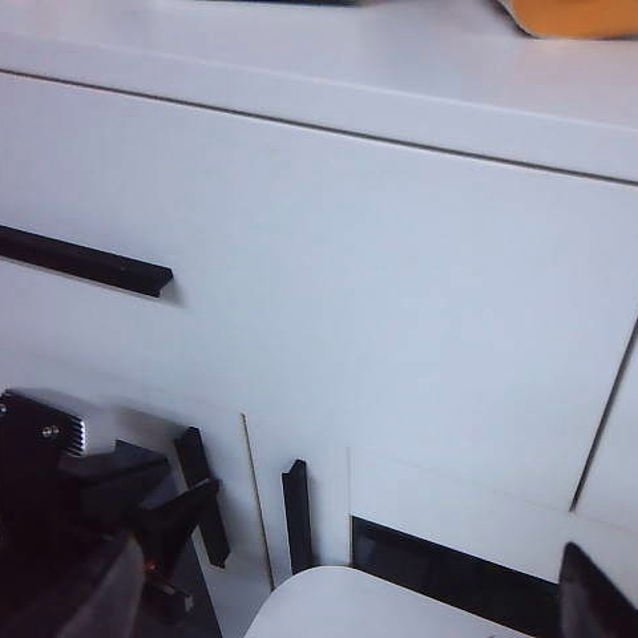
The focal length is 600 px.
[request] What's the fingertip-to-target distance if the target is the drawer handle at (59, 255)? I need it in cm. Answer in JSON.
[reply] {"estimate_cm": 28.6}
